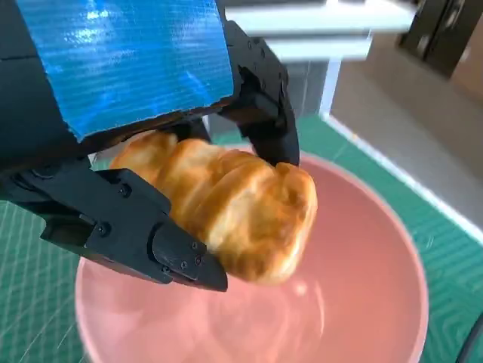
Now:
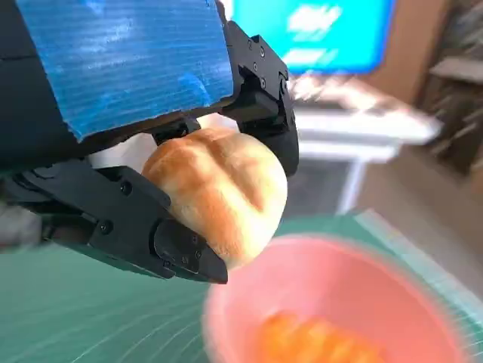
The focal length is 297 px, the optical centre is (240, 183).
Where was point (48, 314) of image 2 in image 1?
out of view
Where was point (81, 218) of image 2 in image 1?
on the gripper
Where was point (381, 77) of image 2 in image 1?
out of view
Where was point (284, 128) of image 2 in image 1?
on the gripper
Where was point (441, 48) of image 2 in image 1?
out of view
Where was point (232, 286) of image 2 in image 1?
hidden
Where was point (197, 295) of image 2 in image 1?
hidden
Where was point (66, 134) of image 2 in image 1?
on the gripper
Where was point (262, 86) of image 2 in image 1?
on the gripper
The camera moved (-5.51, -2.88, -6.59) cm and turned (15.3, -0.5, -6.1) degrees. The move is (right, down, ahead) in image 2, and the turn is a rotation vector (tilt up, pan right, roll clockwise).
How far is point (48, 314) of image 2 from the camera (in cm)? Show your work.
Match in image 1: out of view, so can't triangulate
Estimated depth ≈ 31.9 cm
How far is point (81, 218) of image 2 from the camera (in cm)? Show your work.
Match in image 1: it moves with the camera, so can't triangulate
Estimated depth ≈ 7.4 cm
